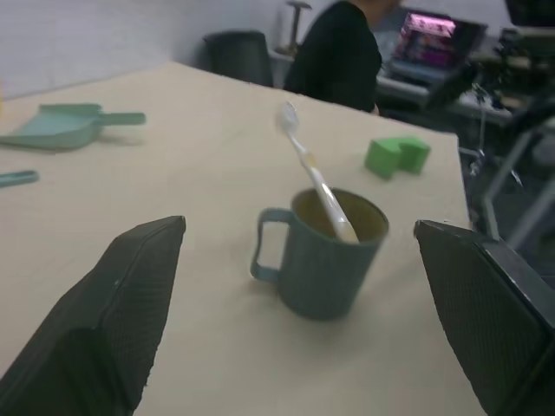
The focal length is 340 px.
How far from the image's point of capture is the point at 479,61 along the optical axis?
31.1 cm

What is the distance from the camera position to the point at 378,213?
289 mm

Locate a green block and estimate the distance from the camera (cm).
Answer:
(397, 153), 52.3 cm

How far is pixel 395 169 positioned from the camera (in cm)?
54.4

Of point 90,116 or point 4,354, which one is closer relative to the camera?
point 4,354

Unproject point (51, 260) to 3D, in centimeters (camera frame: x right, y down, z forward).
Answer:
(-20.3, 4.6, 30.4)

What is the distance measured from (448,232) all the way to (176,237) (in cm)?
7.0

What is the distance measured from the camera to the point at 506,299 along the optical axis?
0.064m

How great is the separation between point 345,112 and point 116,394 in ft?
2.656

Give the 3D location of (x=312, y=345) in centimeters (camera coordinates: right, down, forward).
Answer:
(2.7, 10.5, 26.1)

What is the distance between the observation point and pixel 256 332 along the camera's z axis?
0.870 ft

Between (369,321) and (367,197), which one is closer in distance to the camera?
(369,321)

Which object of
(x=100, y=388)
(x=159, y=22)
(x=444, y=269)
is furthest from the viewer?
(x=159, y=22)

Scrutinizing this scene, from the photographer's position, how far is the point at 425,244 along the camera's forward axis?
0.316 feet

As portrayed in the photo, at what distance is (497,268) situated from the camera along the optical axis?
2.67 inches

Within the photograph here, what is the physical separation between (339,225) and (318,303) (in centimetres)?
6.6

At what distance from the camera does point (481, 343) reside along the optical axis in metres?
0.070
